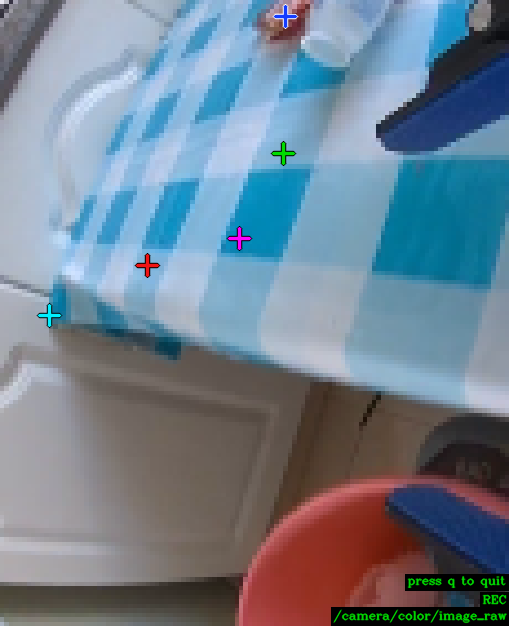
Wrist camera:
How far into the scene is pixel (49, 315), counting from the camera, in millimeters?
Close to 511 millimetres.

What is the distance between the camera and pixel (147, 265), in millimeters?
Estimated at 343 millimetres.

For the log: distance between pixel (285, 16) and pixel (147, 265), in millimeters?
About 215 millimetres.

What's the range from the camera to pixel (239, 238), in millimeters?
It's roughly 265 millimetres from the lens.

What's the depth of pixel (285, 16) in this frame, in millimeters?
283 millimetres or so.

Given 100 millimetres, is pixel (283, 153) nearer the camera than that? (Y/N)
N

